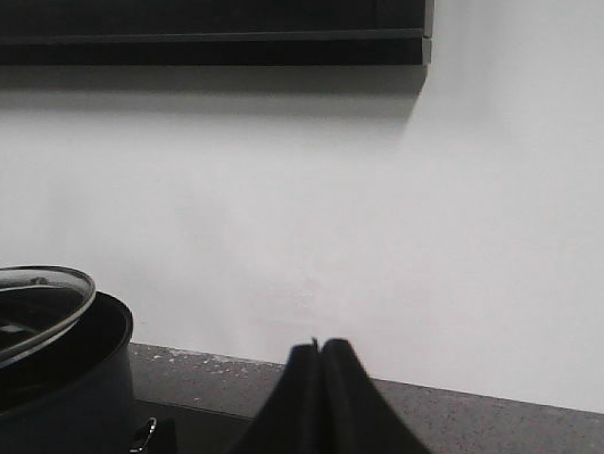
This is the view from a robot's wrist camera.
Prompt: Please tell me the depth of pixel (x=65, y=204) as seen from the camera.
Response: 24.8 inches

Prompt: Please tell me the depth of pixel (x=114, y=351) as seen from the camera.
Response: 13.4 inches

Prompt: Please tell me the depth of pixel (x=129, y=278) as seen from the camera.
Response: 24.9 inches

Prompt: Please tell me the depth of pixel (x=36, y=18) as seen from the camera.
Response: 20.4 inches

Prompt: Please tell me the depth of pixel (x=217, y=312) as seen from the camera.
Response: 24.1 inches

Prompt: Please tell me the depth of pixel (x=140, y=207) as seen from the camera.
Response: 23.7 inches

